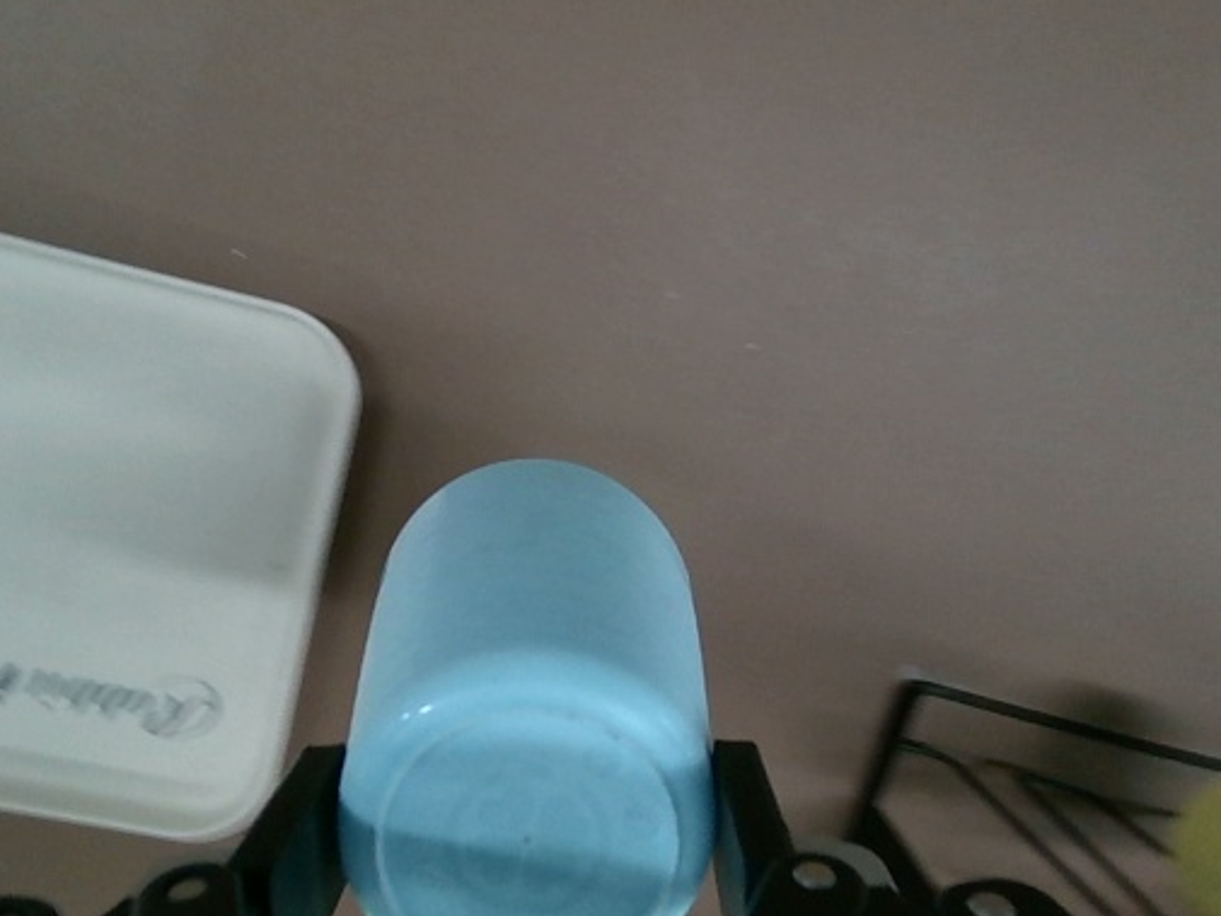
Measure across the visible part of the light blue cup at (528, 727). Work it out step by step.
Real size ≈ 5.5 cm
Endpoints: (351, 727), (707, 727)
Size in the image = 707 - 351 = 356 px
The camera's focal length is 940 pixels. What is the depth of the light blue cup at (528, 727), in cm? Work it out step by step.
Distance = focal length · real size / size in the image = 940 · 5.5 / 356 = 14.5 cm
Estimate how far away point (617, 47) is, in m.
0.35
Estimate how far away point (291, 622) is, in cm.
37.2
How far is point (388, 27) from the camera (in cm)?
33.9
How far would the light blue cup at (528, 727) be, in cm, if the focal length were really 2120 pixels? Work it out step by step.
Distance = focal length · real size / size in the image = 2120 · 5.5 / 356 = 32.8 cm
